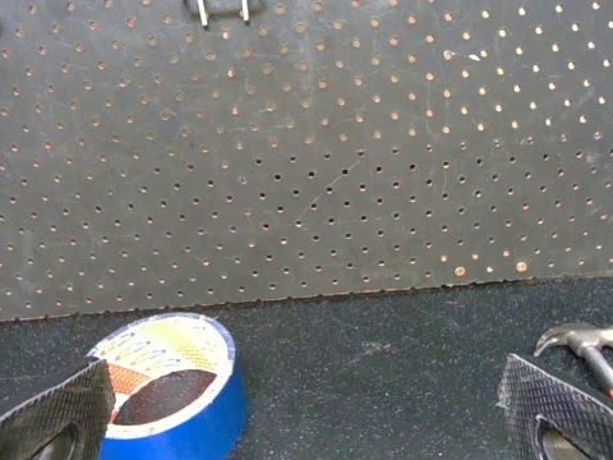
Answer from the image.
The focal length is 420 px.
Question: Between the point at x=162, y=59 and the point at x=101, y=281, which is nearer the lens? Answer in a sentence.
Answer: The point at x=162, y=59 sits closer.

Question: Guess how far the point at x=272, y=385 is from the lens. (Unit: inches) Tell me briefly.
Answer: 11.0 inches.

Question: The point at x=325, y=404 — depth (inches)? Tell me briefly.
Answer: About 10.4 inches.

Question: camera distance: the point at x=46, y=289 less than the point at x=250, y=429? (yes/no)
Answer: No.

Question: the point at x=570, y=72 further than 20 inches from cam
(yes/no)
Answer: No.

